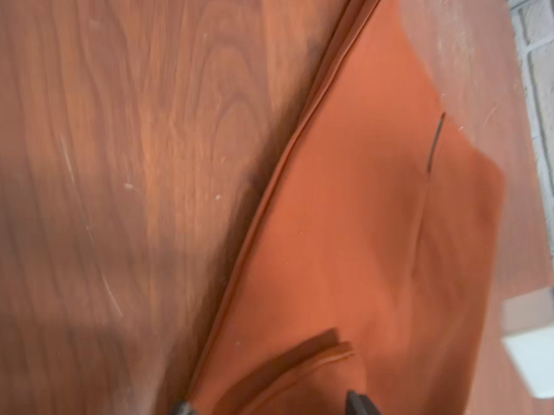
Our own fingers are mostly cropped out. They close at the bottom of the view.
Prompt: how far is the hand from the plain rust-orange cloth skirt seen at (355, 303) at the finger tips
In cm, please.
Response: 9 cm

